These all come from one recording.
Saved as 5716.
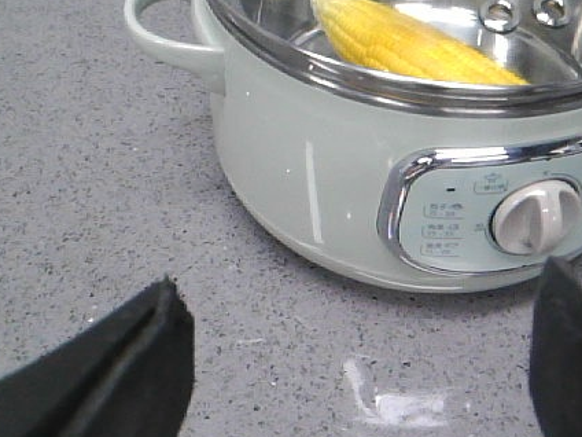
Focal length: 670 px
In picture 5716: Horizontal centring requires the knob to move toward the left.
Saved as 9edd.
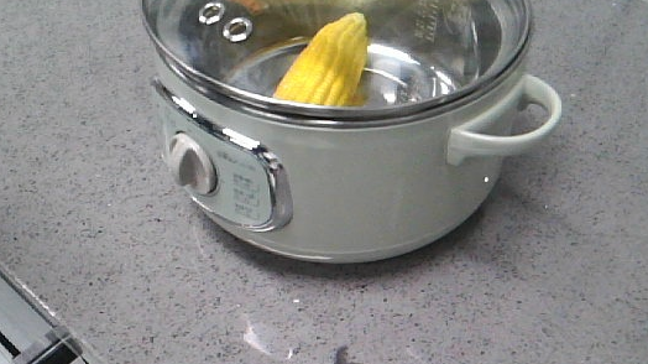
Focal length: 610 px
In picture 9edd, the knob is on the left.
